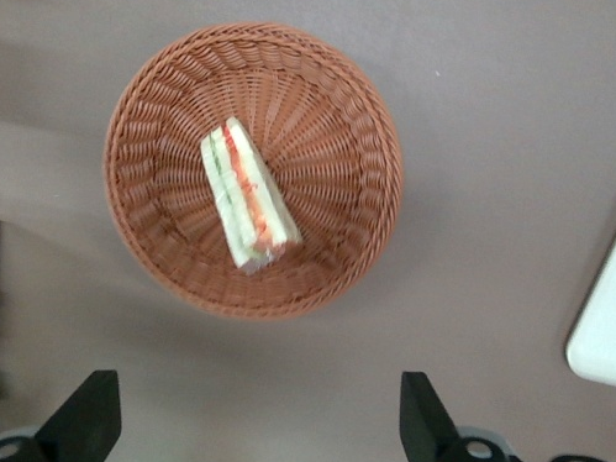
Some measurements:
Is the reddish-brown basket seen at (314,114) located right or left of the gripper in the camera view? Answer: Right
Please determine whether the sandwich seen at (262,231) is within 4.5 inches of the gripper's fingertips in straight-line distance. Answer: No
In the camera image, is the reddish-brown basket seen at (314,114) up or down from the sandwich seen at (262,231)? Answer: Up
